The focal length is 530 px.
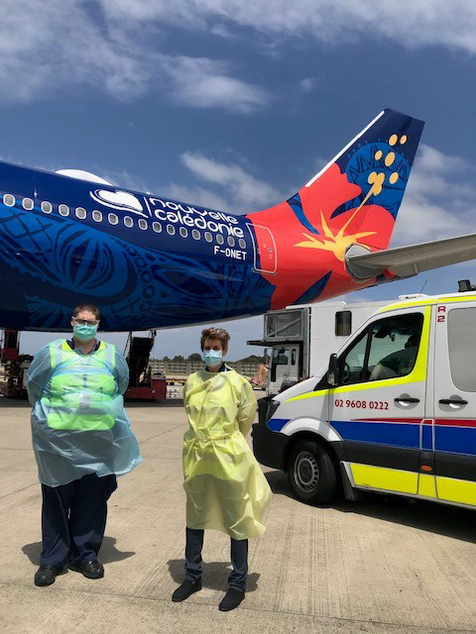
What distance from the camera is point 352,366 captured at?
19.0ft

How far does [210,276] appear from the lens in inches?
598

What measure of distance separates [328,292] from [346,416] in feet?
40.7

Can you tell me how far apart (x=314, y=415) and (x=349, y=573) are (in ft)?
7.15

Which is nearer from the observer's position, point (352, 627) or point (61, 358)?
point (352, 627)

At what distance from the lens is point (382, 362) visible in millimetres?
5523

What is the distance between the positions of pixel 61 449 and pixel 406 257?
13.7 meters

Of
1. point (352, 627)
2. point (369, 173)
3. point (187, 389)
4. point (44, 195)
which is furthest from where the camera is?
point (369, 173)

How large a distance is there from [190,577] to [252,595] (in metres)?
0.42

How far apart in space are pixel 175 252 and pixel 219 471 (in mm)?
11550

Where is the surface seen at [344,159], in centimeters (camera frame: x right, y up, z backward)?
(381, 562, -1908)

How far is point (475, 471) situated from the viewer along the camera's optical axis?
457 centimetres

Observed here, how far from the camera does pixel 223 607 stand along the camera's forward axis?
3.22 metres

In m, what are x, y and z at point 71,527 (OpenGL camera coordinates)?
(-1.20, -1.53, -3.87)

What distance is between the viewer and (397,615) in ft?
10.6

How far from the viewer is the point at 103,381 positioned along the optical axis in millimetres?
3826

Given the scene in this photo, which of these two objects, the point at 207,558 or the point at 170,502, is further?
the point at 170,502

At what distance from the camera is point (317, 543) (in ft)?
14.9

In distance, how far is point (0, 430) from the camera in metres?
10.2

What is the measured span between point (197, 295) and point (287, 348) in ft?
20.1

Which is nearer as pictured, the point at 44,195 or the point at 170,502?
the point at 170,502

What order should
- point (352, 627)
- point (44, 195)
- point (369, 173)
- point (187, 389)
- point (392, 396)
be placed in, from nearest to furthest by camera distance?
1. point (352, 627)
2. point (187, 389)
3. point (392, 396)
4. point (44, 195)
5. point (369, 173)

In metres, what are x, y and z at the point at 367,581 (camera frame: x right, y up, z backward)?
(0.91, -1.85, -3.74)
